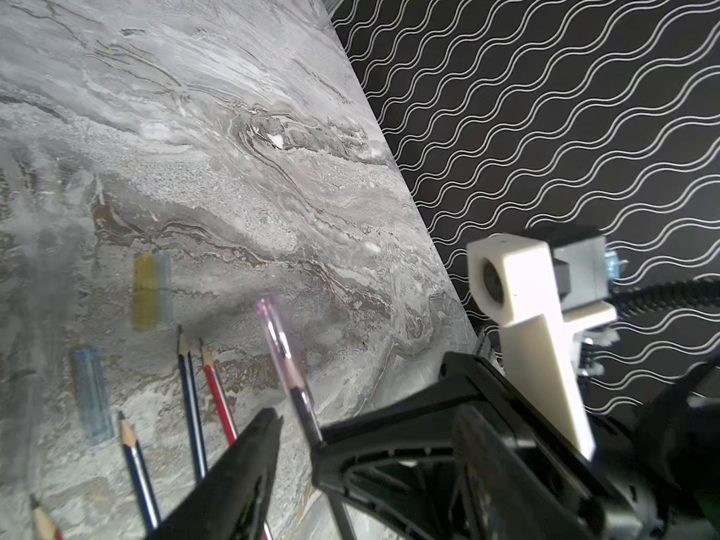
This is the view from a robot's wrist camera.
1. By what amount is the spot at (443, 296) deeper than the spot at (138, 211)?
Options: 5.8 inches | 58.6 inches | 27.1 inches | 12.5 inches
12.5 inches
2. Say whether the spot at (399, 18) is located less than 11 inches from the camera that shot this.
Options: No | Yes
No
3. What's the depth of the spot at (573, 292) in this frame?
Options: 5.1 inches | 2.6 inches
5.1 inches
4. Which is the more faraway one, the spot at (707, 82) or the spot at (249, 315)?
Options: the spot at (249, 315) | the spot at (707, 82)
the spot at (707, 82)
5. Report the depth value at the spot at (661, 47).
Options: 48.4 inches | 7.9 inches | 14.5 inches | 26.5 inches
14.5 inches
